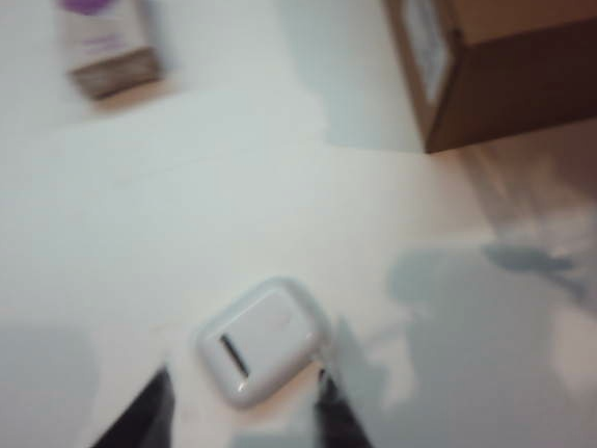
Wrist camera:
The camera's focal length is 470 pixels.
1. tool tip to the earphone case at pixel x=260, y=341, distance please
Use a full sentence.
Measured at the fingertips, my distance to the earphone case is 130 mm.
